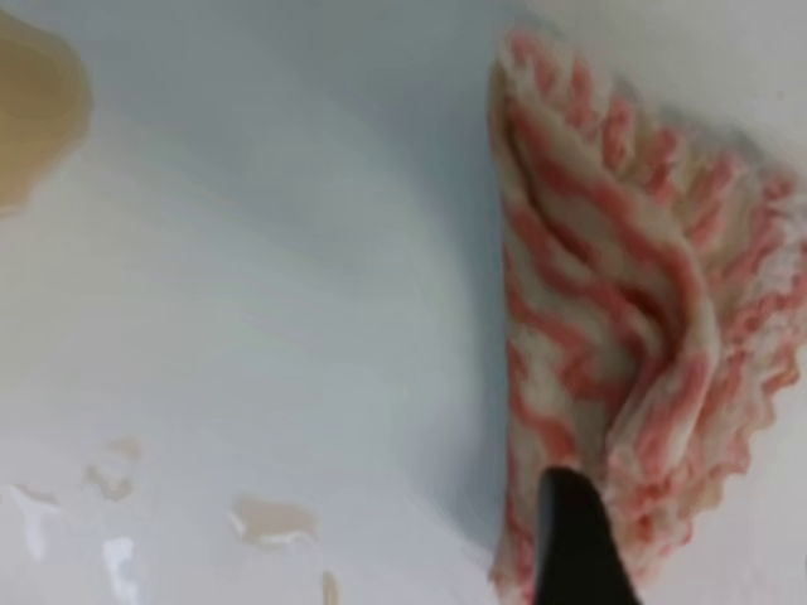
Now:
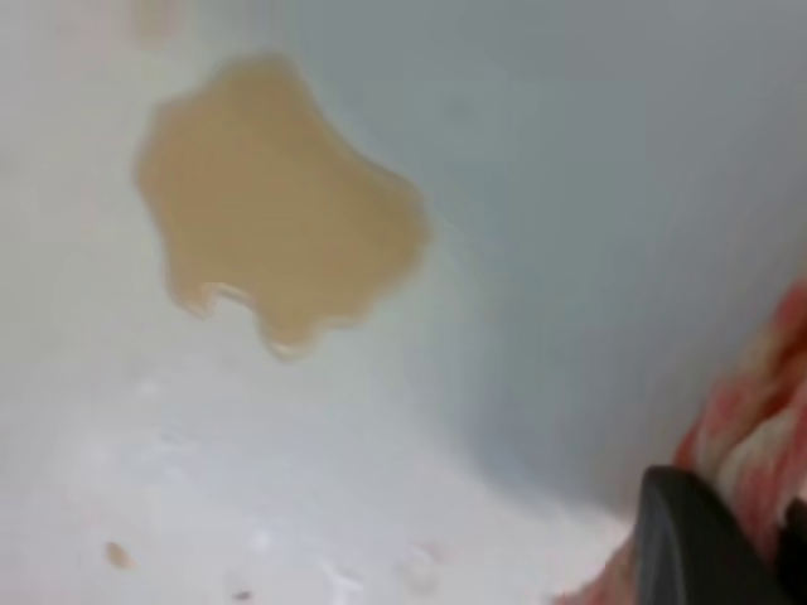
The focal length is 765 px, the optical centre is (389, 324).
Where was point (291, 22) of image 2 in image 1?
out of view
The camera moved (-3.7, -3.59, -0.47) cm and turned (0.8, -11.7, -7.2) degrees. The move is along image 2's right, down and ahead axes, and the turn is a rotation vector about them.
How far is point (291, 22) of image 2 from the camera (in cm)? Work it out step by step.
In image 1: out of view, so can't triangulate
Depth ≈ 19.7 cm
